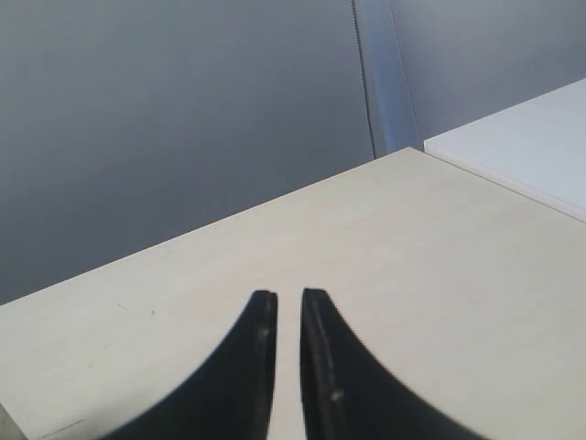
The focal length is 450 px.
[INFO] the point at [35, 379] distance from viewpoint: 18.6 inches
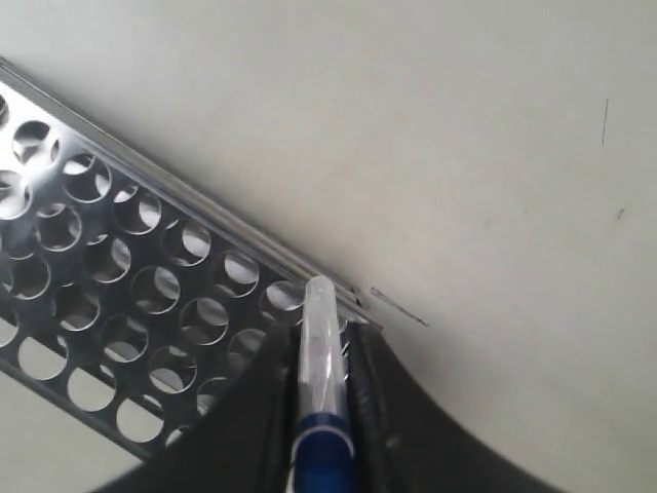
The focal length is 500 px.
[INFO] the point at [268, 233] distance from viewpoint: 12.3 inches
